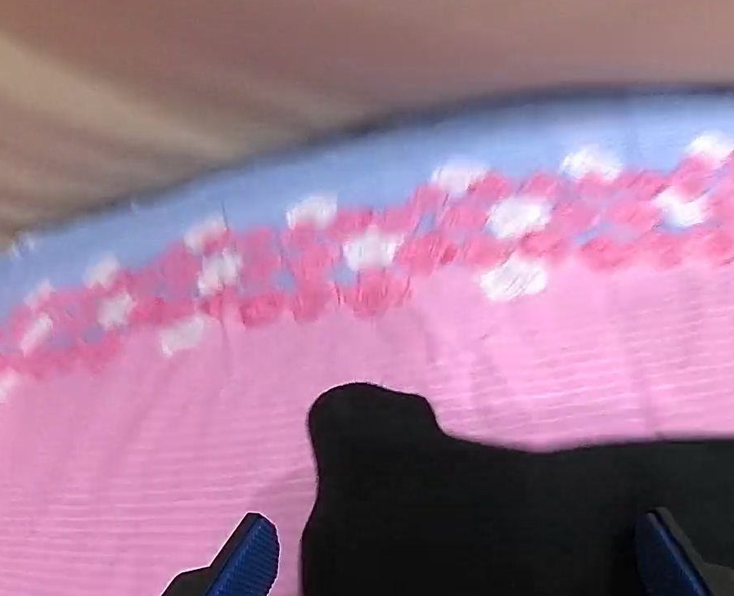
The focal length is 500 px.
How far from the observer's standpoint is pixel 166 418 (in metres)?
0.249

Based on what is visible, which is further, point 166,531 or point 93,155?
point 93,155

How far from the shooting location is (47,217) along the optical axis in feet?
1.590

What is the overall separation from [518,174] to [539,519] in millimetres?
242

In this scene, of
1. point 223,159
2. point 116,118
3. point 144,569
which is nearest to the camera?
point 144,569

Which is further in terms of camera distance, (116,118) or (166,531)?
(116,118)

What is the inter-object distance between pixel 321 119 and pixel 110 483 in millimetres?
302

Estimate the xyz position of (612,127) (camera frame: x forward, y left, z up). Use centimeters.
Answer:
(33.4, -17.5, 13.5)

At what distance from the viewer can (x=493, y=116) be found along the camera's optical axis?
0.374 metres

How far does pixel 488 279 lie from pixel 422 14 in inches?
6.90

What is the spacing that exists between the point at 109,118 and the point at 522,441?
1.320ft

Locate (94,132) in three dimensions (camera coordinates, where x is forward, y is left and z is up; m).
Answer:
(0.384, 0.243, 0.153)

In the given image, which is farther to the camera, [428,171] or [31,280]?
[31,280]

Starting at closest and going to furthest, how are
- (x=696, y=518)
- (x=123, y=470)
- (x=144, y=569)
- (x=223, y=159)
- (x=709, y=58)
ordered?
(x=696, y=518) < (x=144, y=569) < (x=123, y=470) < (x=709, y=58) < (x=223, y=159)

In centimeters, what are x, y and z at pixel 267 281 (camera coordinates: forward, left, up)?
(30.8, 6.1, 1.1)

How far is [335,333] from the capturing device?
0.857ft

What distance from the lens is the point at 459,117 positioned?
1.263 feet

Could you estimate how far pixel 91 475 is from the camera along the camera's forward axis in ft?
0.775

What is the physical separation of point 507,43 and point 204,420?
29.4 centimetres

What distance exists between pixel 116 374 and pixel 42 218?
32.1 centimetres

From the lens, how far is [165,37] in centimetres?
30.3

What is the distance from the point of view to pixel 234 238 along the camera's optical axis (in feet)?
1.177

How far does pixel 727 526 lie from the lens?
0.389 ft
